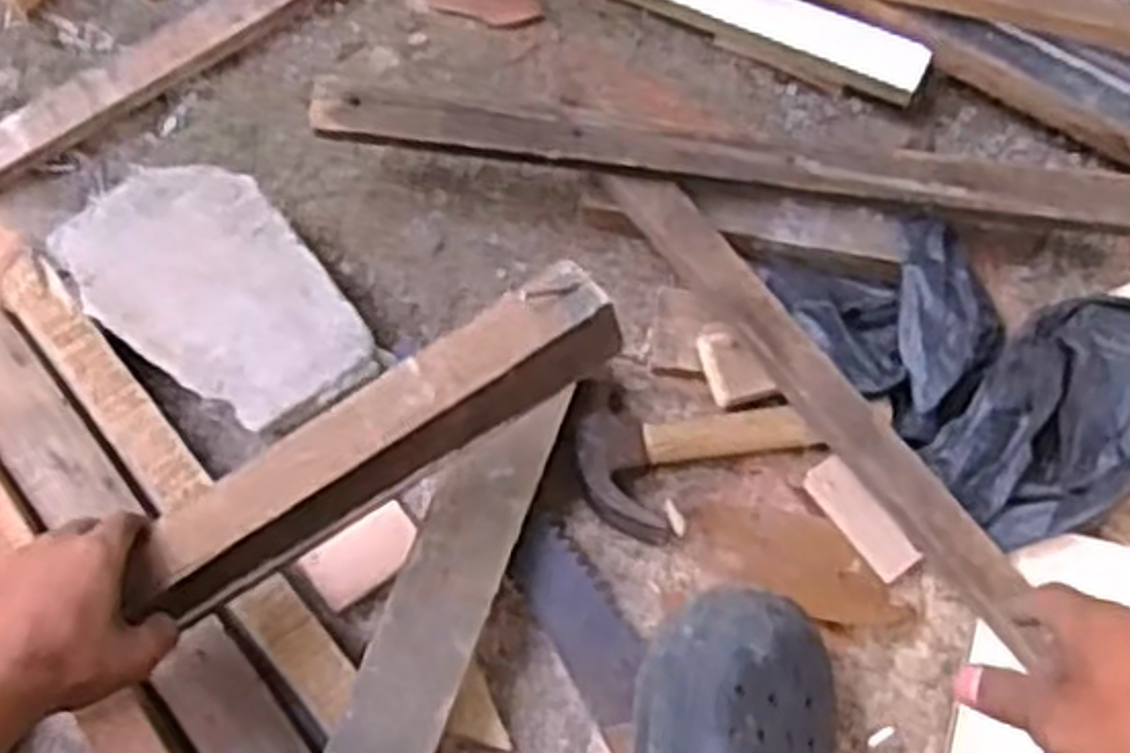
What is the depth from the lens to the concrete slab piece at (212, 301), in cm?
80.3
